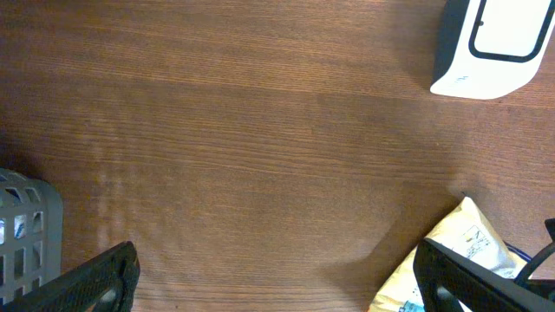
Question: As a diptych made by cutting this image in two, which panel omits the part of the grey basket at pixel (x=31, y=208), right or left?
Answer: Right.

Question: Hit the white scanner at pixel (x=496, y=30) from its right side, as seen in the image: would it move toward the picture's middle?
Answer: Yes.

